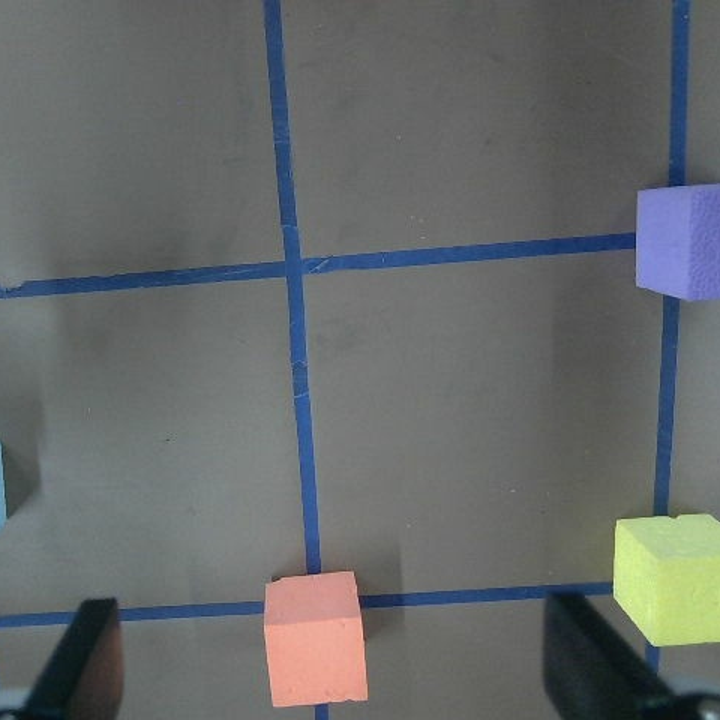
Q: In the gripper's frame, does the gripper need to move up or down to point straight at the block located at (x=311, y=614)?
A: down
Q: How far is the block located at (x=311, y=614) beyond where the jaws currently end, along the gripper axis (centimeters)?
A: 26.5 centimeters
